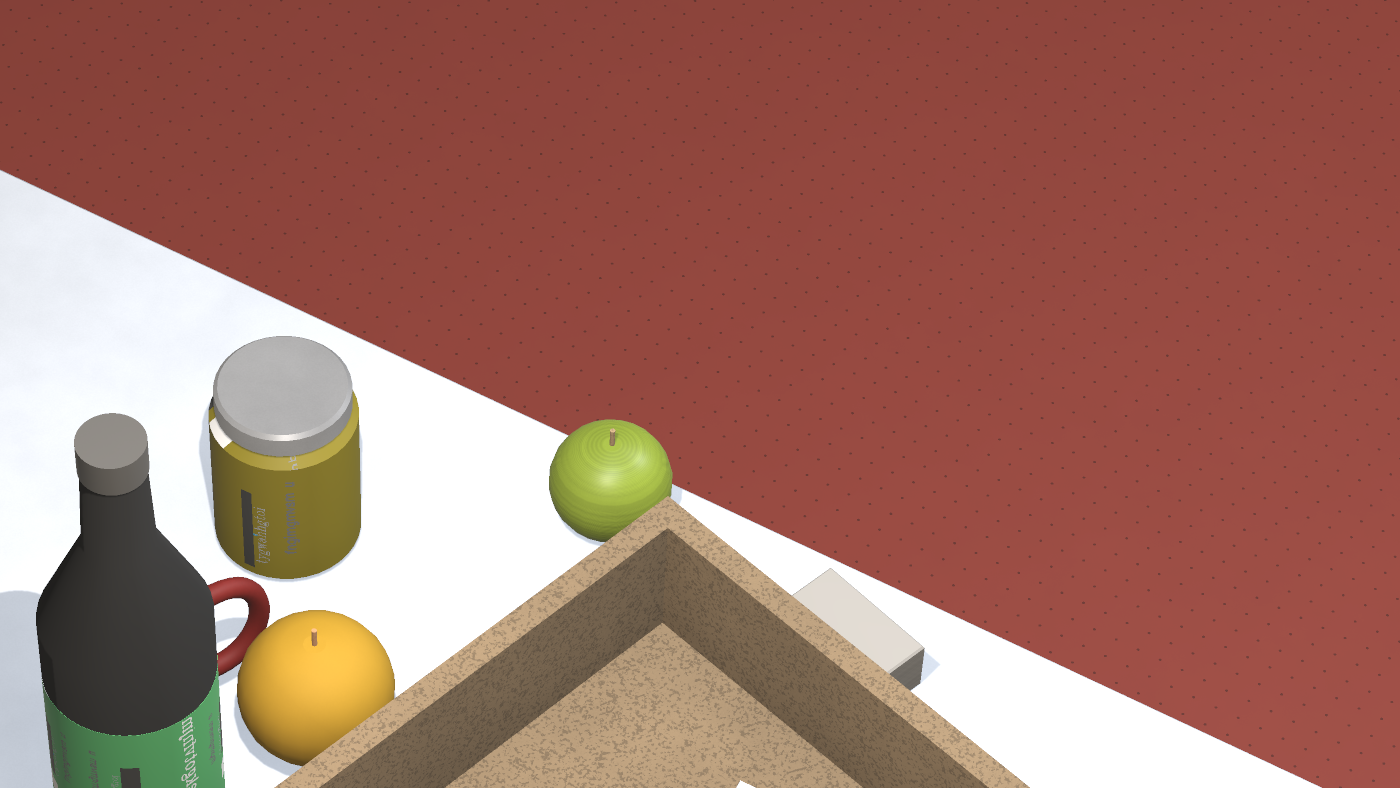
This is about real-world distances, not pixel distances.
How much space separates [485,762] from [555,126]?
1.162 meters

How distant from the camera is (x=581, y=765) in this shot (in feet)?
7.222

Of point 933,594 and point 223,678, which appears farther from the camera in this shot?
point 933,594

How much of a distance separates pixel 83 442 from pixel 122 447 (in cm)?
1.6

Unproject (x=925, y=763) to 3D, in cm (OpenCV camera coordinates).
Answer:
(10.2, 16.8, 214.4)

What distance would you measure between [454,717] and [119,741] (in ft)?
0.625

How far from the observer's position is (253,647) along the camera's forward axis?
217.3 cm

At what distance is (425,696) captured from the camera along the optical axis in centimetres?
213.4

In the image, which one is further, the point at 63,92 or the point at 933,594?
the point at 63,92

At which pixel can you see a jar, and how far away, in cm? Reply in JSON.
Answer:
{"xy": [285, 457], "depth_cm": 220.1}

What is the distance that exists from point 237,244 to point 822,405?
0.419 m

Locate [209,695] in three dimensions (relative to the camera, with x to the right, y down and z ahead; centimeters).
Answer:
(-21.2, 13.0, 203.8)

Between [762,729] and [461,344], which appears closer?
[762,729]

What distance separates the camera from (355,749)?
2113mm

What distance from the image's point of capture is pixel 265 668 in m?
2.159

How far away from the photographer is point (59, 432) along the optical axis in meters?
2.324

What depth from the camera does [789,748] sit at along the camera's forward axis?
221.3 centimetres

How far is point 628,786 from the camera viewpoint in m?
2.195
